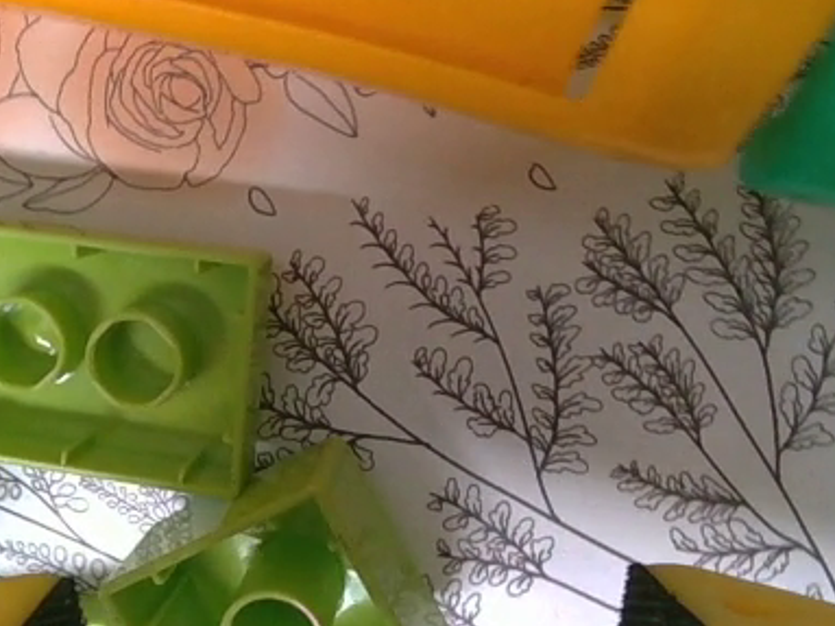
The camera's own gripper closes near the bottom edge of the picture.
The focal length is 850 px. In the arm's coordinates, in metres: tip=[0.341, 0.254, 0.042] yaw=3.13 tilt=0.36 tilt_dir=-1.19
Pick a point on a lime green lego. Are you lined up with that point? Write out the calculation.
Lime green lego: pixel (280, 614)
Spot straight below the gripper: (362, 572)
Offset right in the picture ≈ -0.011 m
Offset up in the picture ≈ -0.007 m
Picture right, in the arm's axes = (cos(yaw), sin(yaw)) = (cos(3.13), sin(3.13)) = (-1.000, 0.012)
Picture up, in the arm's axes = (-sin(yaw), cos(yaw)) = (-0.012, -1.000)
Move = offset right × picture right + offset up × picture up = -0.011 × (-1.000, 0.012) + (-0.007) × (-0.012, -1.000) = (0.011, 0.007) m
New position = tip + move = (0.341, 0.254) + (0.011, 0.007) = (0.352, 0.261) m
Length of the move = √(0.011² + 0.007²) = 0.013 m
Lined up (within 0.02 m)? 0.013 < 0.02, so yes
